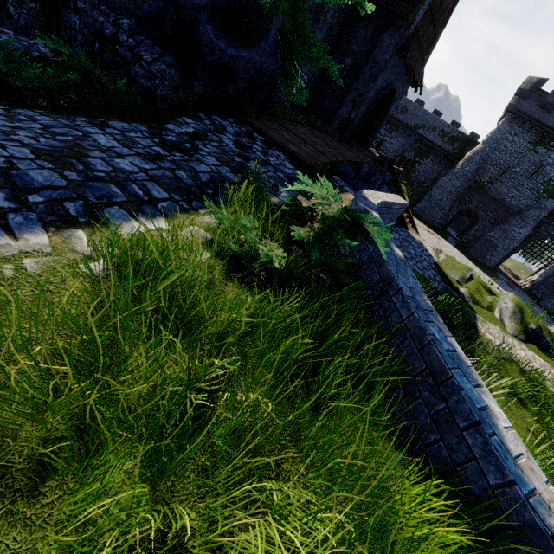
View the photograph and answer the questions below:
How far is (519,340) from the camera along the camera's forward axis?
1176 centimetres

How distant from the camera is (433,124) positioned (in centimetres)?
3672

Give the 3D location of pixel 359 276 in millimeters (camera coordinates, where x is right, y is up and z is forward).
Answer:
(1233, 6, 4133)

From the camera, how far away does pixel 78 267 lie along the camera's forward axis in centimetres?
203

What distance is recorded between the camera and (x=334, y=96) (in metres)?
16.3

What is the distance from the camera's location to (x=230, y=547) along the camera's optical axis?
141cm

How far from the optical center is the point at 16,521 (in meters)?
1.16

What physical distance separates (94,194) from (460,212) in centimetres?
4287

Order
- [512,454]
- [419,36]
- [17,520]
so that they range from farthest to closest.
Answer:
1. [419,36]
2. [512,454]
3. [17,520]

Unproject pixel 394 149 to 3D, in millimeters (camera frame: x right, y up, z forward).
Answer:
(17083, 18596, 40344)

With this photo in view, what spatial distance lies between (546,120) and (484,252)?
14.7 m

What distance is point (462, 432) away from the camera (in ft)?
7.18

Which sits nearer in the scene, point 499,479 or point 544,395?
point 499,479

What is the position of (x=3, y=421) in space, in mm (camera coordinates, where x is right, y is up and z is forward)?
(-1283, -681, 1302)

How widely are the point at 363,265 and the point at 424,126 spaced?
42.9 metres

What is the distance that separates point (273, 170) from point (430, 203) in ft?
121

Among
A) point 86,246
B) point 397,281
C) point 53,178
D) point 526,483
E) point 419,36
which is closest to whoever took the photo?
point 526,483

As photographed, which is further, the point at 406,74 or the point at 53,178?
the point at 406,74

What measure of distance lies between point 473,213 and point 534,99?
1246cm

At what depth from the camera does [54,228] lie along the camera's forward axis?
7.60ft

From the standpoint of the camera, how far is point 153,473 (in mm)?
1478

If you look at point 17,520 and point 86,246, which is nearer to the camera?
point 17,520

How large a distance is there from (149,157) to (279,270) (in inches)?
106
